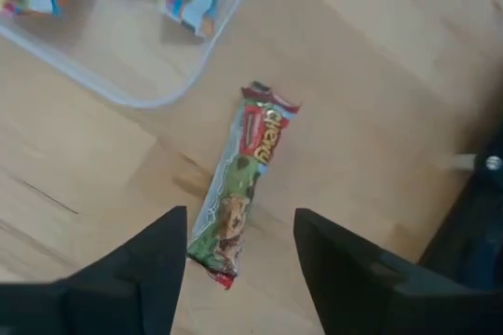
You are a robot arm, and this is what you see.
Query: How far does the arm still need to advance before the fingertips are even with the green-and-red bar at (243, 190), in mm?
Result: 58 millimetres
